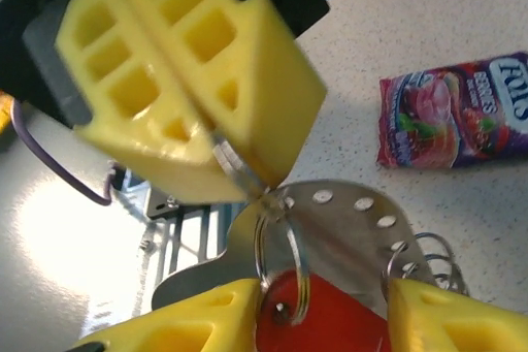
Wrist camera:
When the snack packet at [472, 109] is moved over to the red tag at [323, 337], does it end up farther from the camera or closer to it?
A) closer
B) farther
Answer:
A
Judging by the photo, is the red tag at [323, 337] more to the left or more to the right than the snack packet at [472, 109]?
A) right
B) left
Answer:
B
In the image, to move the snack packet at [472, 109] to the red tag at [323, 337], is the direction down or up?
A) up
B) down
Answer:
B
